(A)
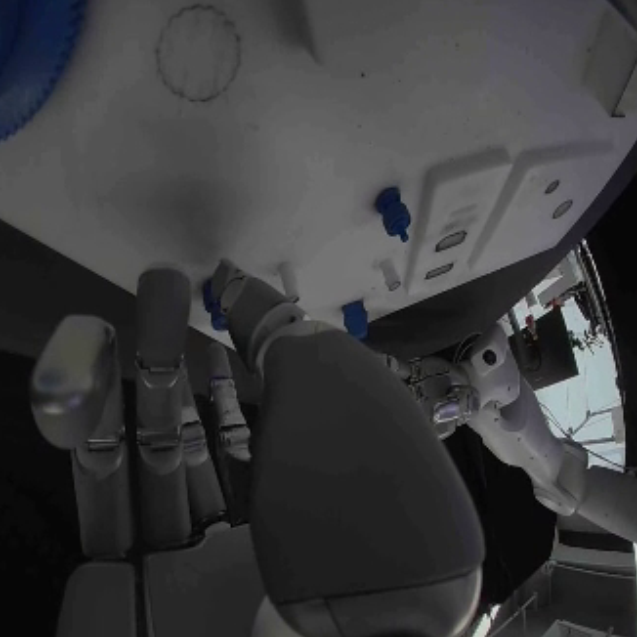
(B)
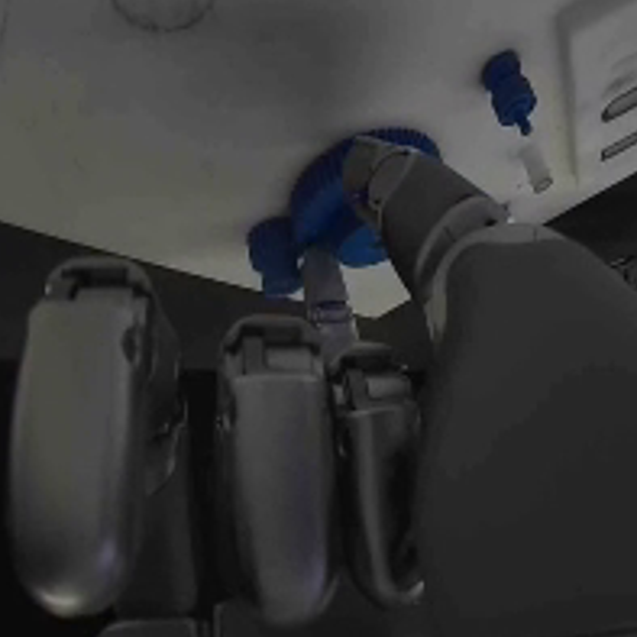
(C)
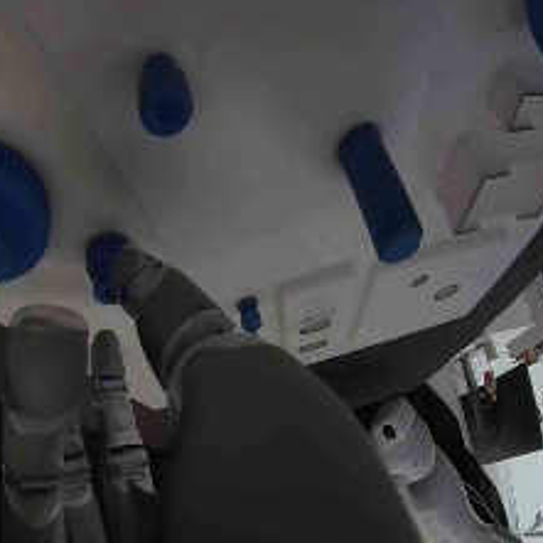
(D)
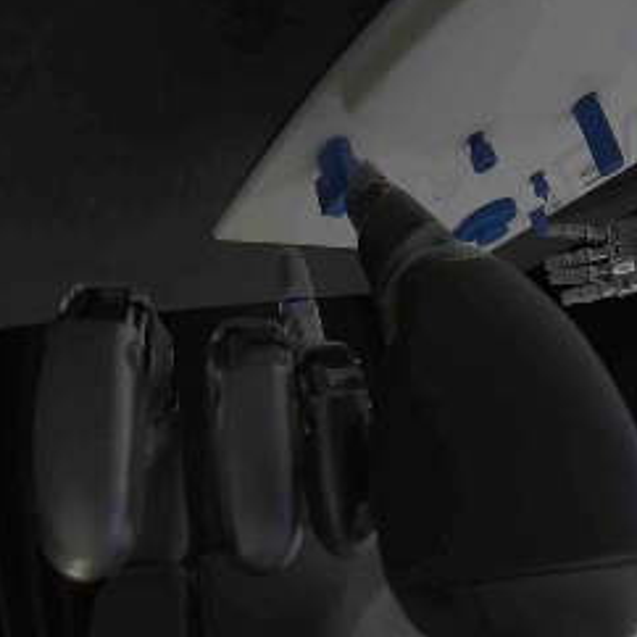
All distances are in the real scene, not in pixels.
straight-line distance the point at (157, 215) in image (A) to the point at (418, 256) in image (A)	6.3 inches
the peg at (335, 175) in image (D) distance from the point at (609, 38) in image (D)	5.6 inches
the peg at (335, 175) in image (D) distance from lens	6.2 inches
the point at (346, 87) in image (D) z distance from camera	5.0 inches
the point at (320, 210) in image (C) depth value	5.7 inches
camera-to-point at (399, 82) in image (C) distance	4.2 inches
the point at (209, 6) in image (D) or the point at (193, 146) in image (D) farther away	The point at (193, 146) in image (D)
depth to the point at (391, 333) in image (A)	14.6 inches
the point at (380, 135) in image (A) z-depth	3.9 inches
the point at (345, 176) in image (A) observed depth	4.5 inches
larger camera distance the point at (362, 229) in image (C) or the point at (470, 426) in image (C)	The point at (470, 426) in image (C)
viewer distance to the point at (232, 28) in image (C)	3.2 inches
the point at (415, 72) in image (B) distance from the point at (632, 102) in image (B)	4.1 inches
